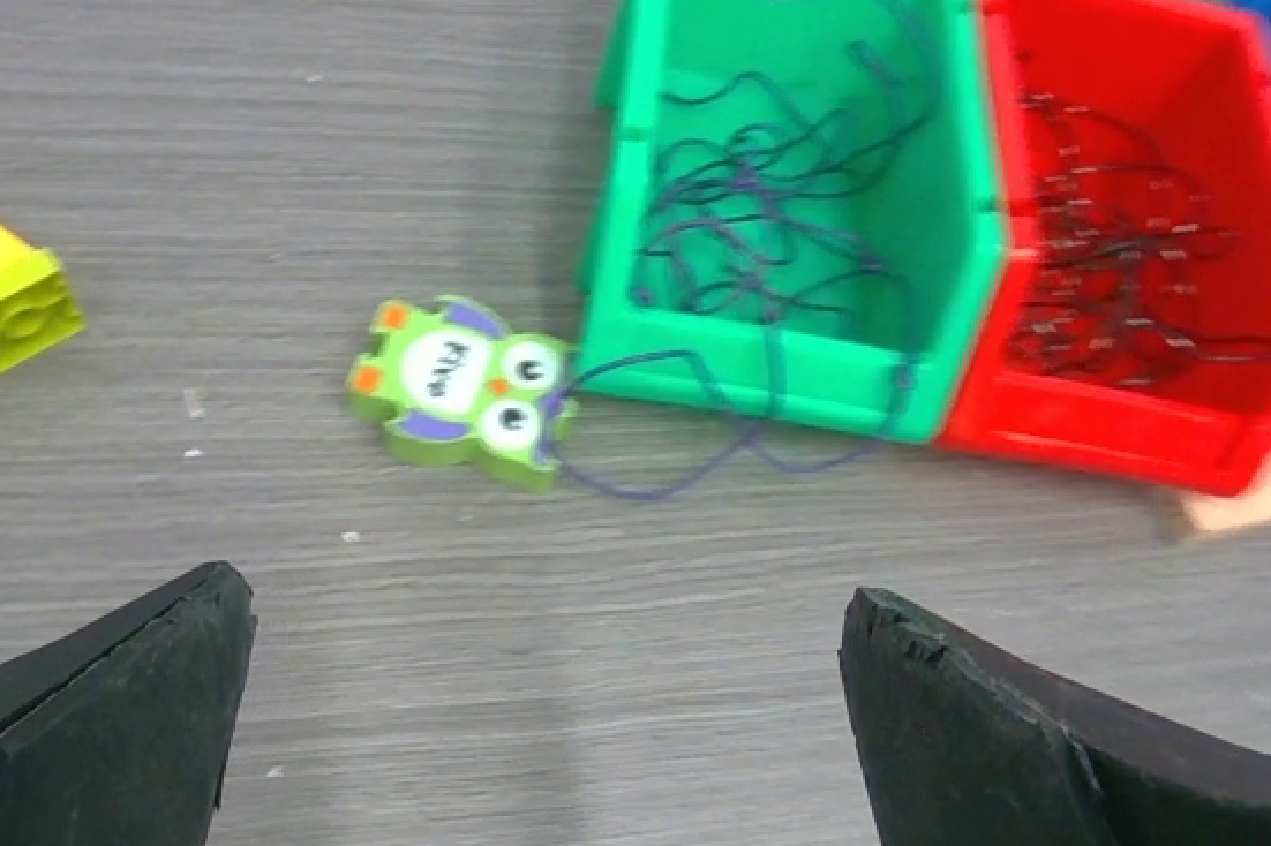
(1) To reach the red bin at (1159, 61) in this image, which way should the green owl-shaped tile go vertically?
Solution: Up.
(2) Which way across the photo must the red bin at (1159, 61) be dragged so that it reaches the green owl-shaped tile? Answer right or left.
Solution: Left.
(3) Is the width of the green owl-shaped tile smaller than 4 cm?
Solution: No.
